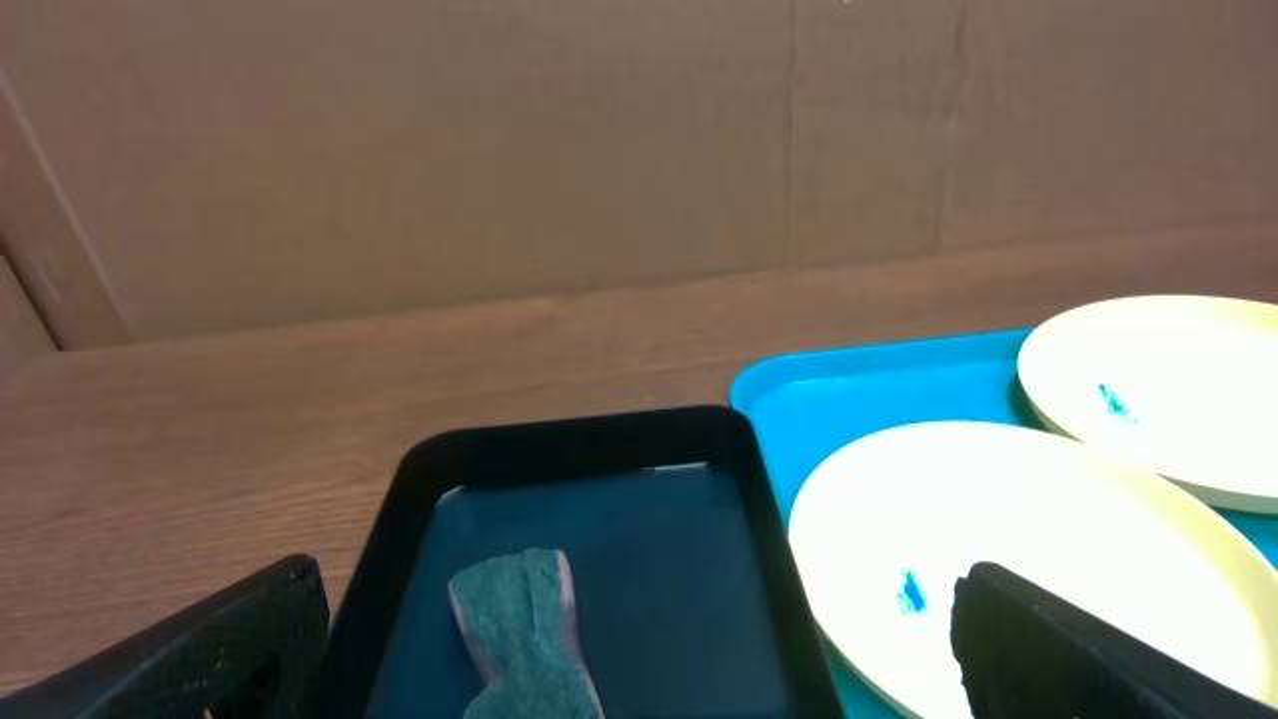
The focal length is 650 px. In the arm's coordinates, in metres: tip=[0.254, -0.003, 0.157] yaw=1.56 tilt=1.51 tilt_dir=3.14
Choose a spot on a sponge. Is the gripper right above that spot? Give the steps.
Sponge: at (512, 592)
Going straight down, the gripper lands: below the picture
Error right in the picture ≈ -0.066 m
Error up in the picture ≈ 0.125 m
Picture right, in the arm's axes = (cos(yaw), sin(yaw)) = (cos(1.56), sin(1.56)) = (0.011, 1.000)
Picture up, in the arm's axes = (-sin(yaw), cos(yaw)) = (-1.000, 0.011)
Move = error right × picture right + error up × picture up = -0.066 × (0.011, 1.000) + 0.125 × (-1.000, 0.011) = (-0.126, -0.065) m
Target = tip + move = (0.254, -0.003) + (-0.126, -0.065) = (0.128, -0.068) m
Distance to move = √((-0.126)² + (-0.065)²) = 0.142 m
Lined up (within 0.02 m)? 0.142 ≥ 0.02, so no
